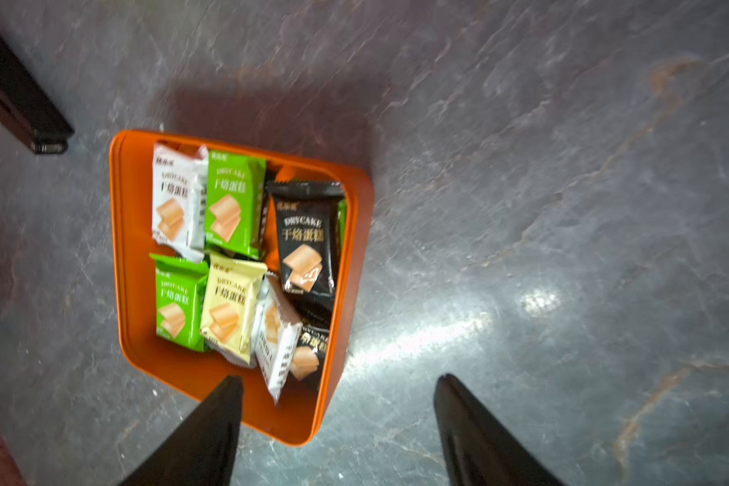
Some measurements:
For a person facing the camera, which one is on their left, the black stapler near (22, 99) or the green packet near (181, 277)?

The green packet.

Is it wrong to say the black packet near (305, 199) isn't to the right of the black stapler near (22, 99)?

Yes.

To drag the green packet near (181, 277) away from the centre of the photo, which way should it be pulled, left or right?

Left.

